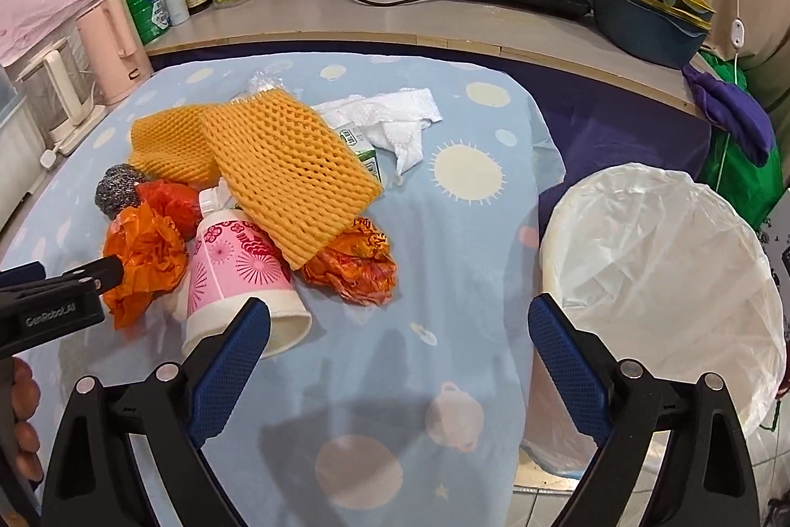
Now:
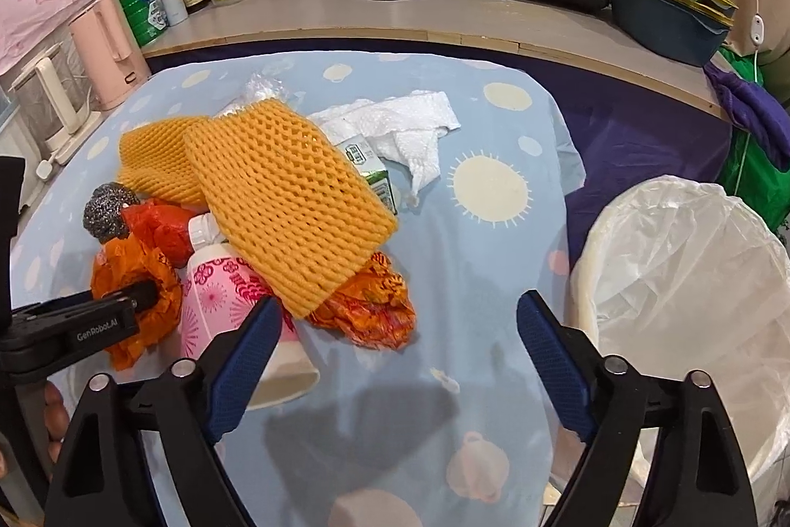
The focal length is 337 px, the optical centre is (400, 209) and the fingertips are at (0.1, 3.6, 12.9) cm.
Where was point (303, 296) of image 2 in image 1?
[300, 246]
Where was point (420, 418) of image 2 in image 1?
[401, 369]
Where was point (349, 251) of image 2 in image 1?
[340, 209]
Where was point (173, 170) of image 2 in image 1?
[183, 153]
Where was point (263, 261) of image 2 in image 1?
[268, 217]
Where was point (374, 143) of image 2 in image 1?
[365, 131]
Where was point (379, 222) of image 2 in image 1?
[366, 185]
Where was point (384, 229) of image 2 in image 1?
[370, 191]
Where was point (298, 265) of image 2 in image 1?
[298, 220]
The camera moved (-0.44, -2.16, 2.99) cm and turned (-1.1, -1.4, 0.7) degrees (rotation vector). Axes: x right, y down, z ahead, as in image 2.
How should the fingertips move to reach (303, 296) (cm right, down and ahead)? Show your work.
In image 1: (300, 246)
Lens distortion: small
With the camera's turn undone = (300, 246) rotated by (1.1, 1.4, -0.7) degrees = (309, 240)
Parallax in y = 240 - 296 = -56 px
Pixels from centre = 240 - 209 = 31 px
Depth = (focal length · move down - pixels from centre · move ahead) / parallax = (337 · (-2.16) - 31 · 2.99) / (-56) = (-727.92 - 92.69) / (-56) = -820.61 / (-56) = 14.7 cm
Right of the camera ≈ -4.5 cm
Down from the camera ≈ 4.0 cm
From the fingertips = (right, down, depth) - fingertips = (-4.5, 4.0, 14.7) - (0.1, 3.6, 12.9) = (-4.6, 0.4, 1.8) cm
Would closing now pinch that exact spot? no
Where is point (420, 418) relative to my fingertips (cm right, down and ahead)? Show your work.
In image 1: (401, 369)
Lens distortion: too large to triangulate
Depth by eye ≈ 15.3 cm
Right of the camera ≈ 1.1 cm
Down from the camera ≈ 11.0 cm
From the fingertips = (right, down, depth) - fingertips = (1.1, 11.0, 15.3) - (0.1, 3.6, 12.9) = (1.0, 7.4, 2.4) cm
Would closing now pinch that exact spot? no
